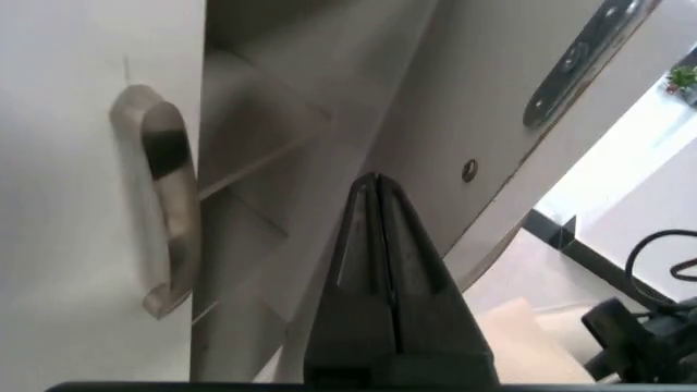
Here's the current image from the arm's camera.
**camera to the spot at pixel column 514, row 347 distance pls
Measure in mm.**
Roughly 291 millimeters from the viewpoint.

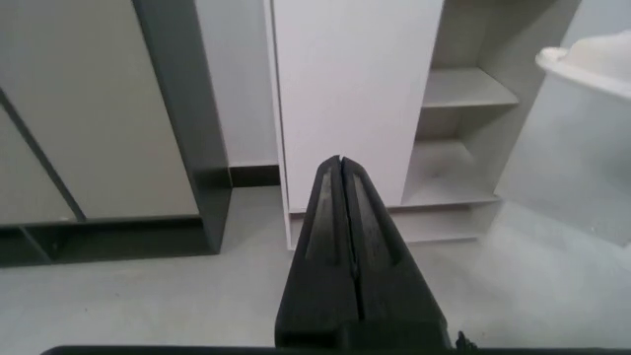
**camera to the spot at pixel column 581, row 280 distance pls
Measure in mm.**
Roughly 712 millimeters from the viewpoint.

